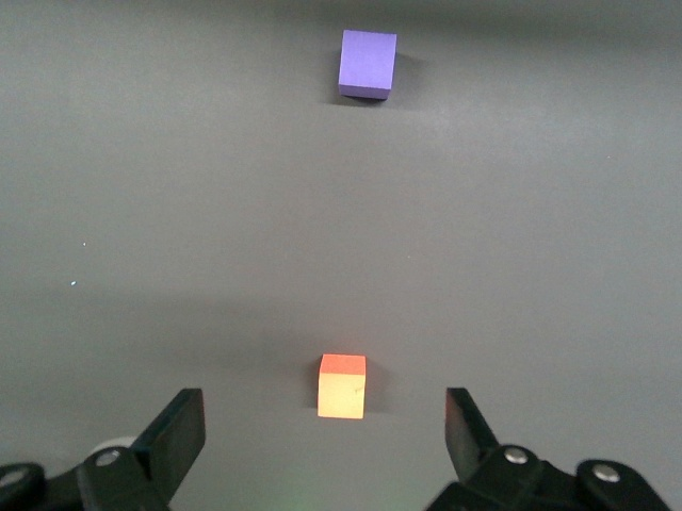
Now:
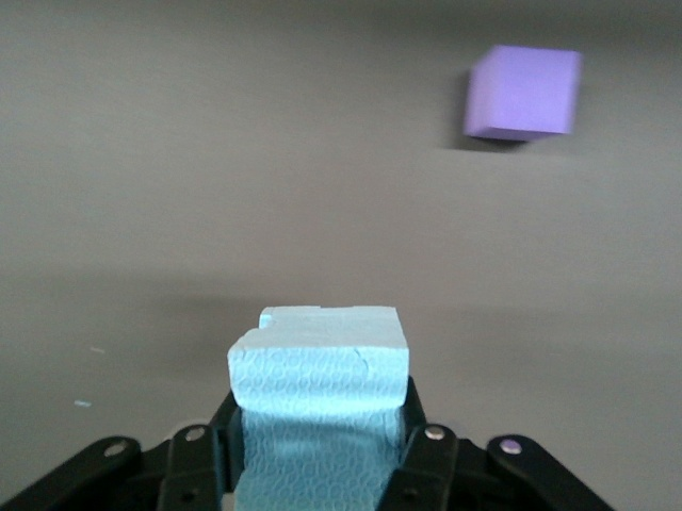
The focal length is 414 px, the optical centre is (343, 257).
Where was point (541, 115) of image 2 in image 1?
[374, 77]
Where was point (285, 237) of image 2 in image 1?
[215, 164]
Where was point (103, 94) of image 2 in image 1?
[92, 58]
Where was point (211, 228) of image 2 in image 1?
[164, 155]
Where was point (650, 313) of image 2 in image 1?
[477, 229]
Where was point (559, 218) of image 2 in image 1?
[409, 156]
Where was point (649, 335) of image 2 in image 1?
[477, 246]
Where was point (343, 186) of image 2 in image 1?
[255, 128]
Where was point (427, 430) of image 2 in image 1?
on the gripper
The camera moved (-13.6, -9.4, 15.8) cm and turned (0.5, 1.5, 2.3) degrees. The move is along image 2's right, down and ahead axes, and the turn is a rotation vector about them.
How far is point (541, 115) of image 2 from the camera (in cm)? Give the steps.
In image 1: (374, 77)
Lens distortion: small
With the camera's turn undone = (374, 77) rotated by (-0.5, -1.5, -2.3) degrees = (356, 81)
Shift in x = 356 − 541 = -185 px
Pixels from centre = 356 − 343 = 13 px
Depth = (focal length × move right − pixels from centre × move ahead) ÷ shift = (414 × (-13.6) − 13 × 15.8) ÷ (-185) = (-5630.4 − 205.4) ÷ (-185) = -5835.8 ÷ (-185) = 31.5 cm
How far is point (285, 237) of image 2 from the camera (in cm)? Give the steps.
In image 1: (215, 164)
Lens distortion: small
With the camera's turn undone = (215, 164) rotated by (-0.5, -1.5, -2.3) degrees = (200, 172)
Shift in x = 200 − 285 = -85 px
Pixels from centre = 200 − 343 = -143 px
Depth = (focal length × move right − pixels from centre × move ahead) ÷ shift = (414 × (-13.6) − (-143) × 15.8) ÷ (-85) = (-5630.4 − (-2259.4)) ÷ (-85) = -3371 ÷ (-85) = 39.7 cm
